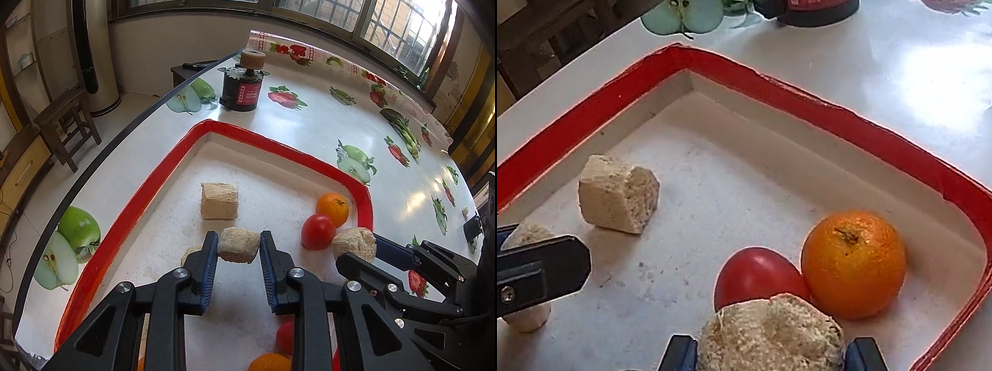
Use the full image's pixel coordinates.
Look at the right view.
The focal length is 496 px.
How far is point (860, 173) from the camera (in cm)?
20.1
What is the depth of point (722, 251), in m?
0.196
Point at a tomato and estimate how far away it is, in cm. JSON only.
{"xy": [757, 276], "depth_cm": 15.6}
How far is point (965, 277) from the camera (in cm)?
16.5
